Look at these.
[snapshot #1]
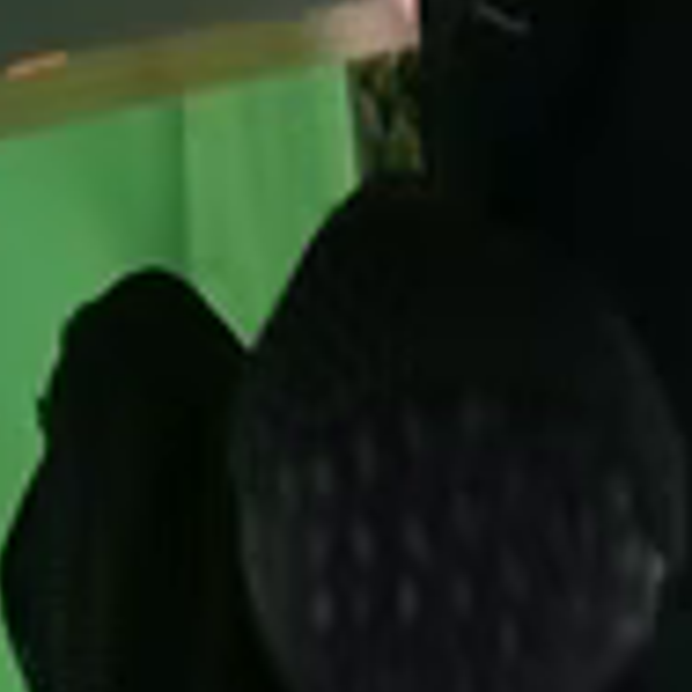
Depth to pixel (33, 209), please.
approximately 125 centimetres
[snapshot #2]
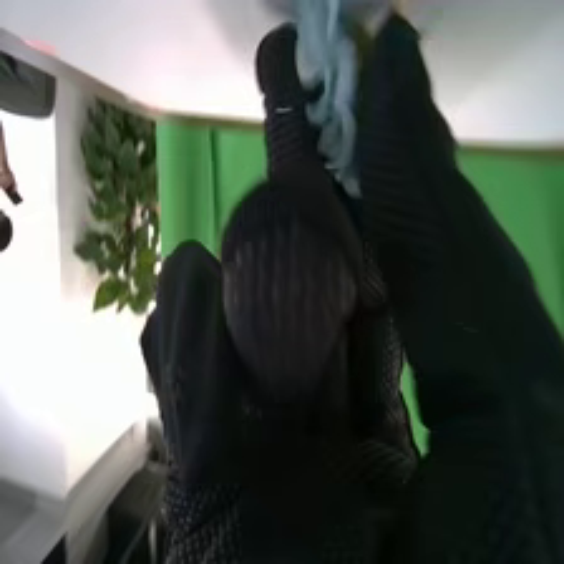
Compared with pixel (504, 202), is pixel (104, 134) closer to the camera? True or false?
false
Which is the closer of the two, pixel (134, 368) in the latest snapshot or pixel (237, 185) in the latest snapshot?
pixel (237, 185) in the latest snapshot
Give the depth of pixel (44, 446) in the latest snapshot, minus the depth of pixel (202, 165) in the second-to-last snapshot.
107 centimetres
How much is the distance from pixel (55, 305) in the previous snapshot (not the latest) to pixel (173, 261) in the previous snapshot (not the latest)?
approximately 19 centimetres
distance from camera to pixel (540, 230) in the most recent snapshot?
approximately 93 centimetres
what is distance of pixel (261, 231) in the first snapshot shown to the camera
approximately 145 centimetres
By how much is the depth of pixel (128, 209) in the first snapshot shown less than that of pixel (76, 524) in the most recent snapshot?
132 centimetres
